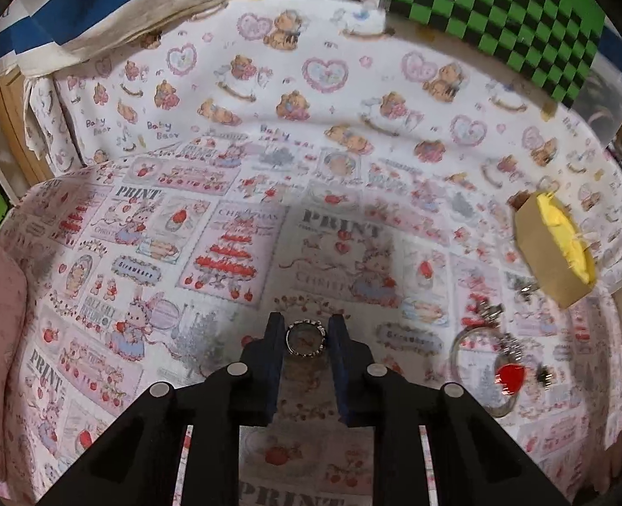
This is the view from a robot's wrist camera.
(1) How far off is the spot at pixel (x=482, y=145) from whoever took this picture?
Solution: Roughly 7.2 inches.
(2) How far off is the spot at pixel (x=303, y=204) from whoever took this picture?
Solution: Roughly 6.9 inches.
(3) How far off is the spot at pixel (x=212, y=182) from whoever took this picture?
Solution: Roughly 7.4 inches.
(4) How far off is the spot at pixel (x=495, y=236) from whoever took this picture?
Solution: Roughly 7.7 inches.
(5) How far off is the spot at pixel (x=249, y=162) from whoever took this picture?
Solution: Roughly 8.0 inches.
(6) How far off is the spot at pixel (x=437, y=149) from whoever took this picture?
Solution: Roughly 8.0 inches.
